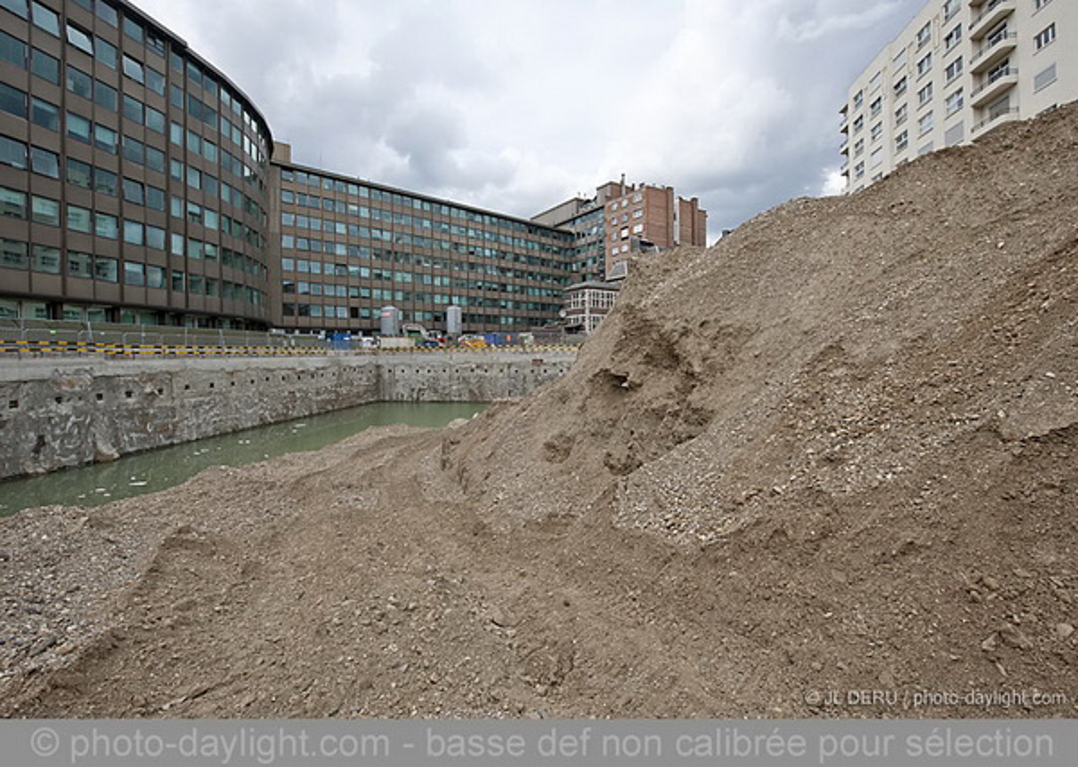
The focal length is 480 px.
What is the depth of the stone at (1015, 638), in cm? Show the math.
Opposite edges: (1001, 625), (1028, 649)
True size ≈ 27.5 cm
Size in pixels = sqrt((1028 - 1001)^2 + (649 - 625)^2) = 36 px
Depth = focal length * true size / size in pixels = 480 * 27.5 / 36 = 366.7 cm
